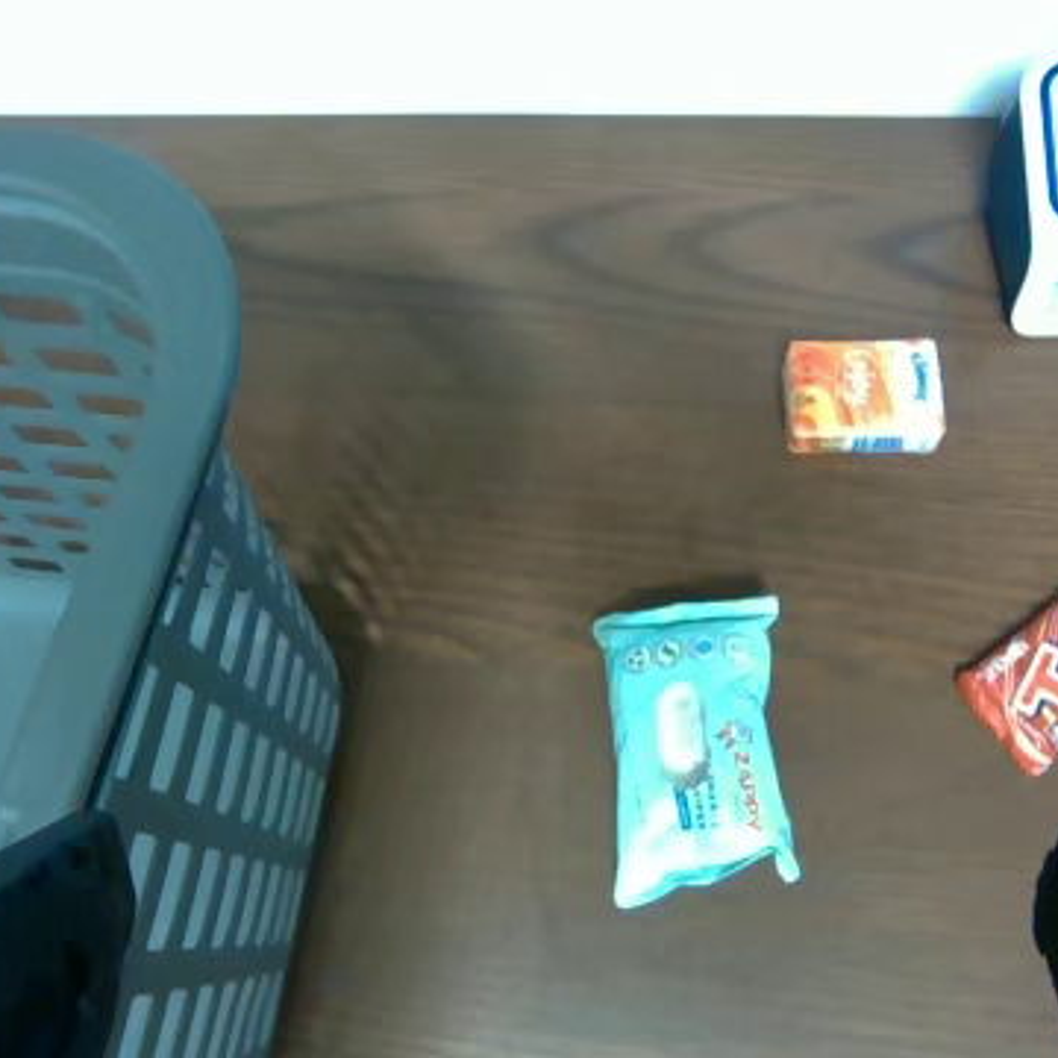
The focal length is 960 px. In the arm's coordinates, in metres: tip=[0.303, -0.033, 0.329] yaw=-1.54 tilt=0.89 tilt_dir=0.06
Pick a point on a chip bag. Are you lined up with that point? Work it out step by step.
Chip bag: pixel (703, 824)
Spot straight below the gripper: (597, 948)
Error right in the image ≈ 0.044 m
Error up in the image ≈ 0.046 m
Image right, in the arm's axes = (cos(yaw), sin(yaw)) = (cos(-1.54), sin(-1.54)) = (0.031, -1.000)
Image up, in the arm's axes = (-sin(yaw), cos(yaw)) = (1.000, 0.031)
Move = error right · image right + error up · image up = 0.044 · (0.031, -1.000) + 0.046 · (1.000, 0.031) = (0.047, -0.043) m
Goal = tip + move = (0.303, -0.033) + (0.047, -0.043) = (0.350, -0.076) m
Distance to move = √(0.047² + (-0.043)²) = 0.064 m
Lined up (within 0.02 m)? 0.064 ≥ 0.02, so no
